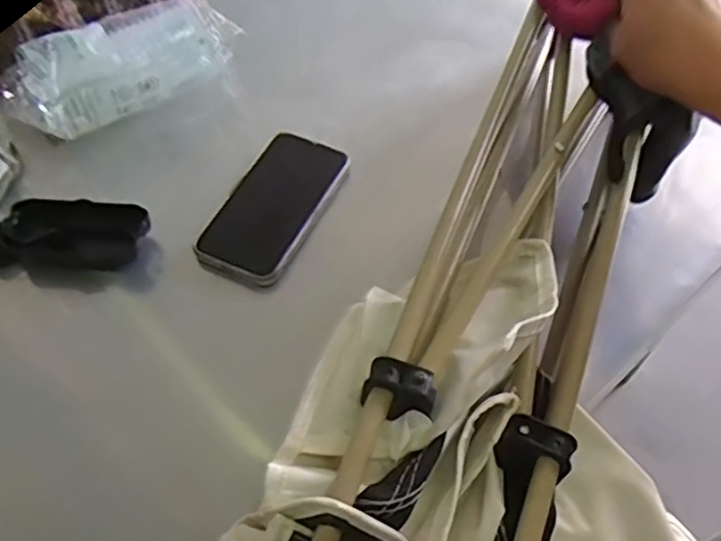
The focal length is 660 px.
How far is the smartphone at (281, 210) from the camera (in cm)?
55.3
